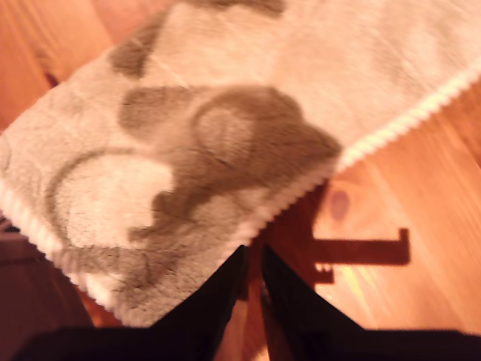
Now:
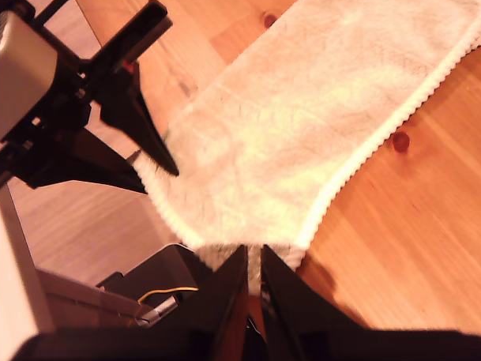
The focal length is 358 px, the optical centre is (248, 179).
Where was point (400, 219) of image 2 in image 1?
hidden
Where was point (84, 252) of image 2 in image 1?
hidden
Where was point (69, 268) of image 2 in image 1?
out of view
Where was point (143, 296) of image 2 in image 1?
hidden
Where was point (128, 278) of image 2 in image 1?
hidden
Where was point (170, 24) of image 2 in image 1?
moved
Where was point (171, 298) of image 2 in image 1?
hidden
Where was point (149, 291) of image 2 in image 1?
hidden
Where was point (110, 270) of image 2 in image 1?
hidden
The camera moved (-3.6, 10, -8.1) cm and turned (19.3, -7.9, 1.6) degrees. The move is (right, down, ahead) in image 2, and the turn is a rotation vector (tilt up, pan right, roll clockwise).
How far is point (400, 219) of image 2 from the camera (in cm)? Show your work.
Same point in image 1: hidden, so can't triangulate
Estimated depth ≈ 23.6 cm
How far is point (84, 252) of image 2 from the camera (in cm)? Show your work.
Same point in image 1: hidden, so can't triangulate
Estimated depth ≈ 115.7 cm
